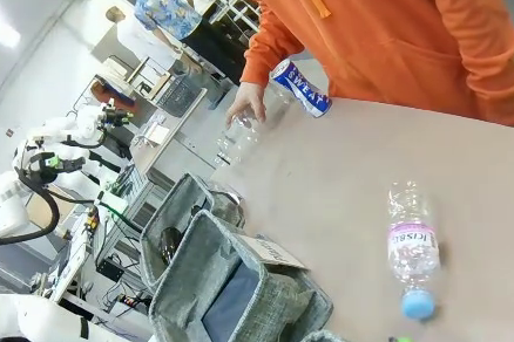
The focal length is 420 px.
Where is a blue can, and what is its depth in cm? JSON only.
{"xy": [288, 76], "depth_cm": 79.2}
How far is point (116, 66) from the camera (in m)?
5.162
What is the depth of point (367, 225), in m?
0.560
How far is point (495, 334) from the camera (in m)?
0.341
